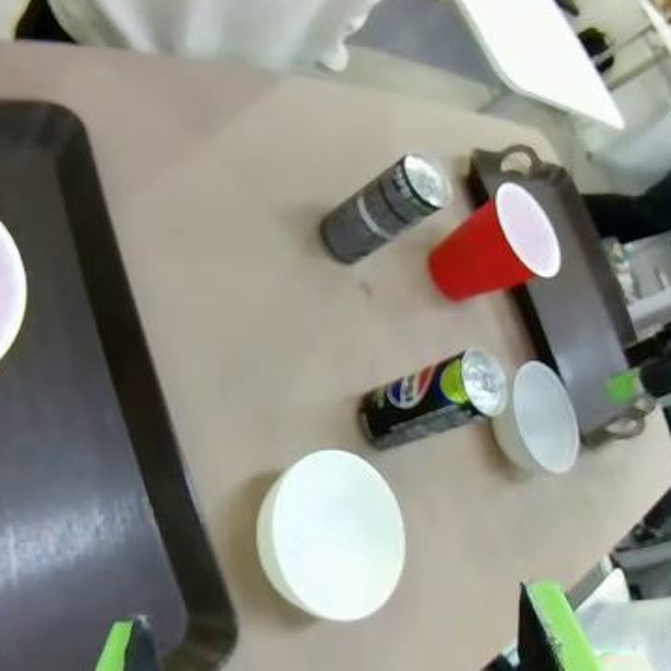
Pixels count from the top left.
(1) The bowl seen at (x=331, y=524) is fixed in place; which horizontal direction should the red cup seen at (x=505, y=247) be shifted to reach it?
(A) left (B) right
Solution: A
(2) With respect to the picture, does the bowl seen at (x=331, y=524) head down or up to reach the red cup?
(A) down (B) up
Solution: B
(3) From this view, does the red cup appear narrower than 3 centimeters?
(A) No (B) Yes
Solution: A
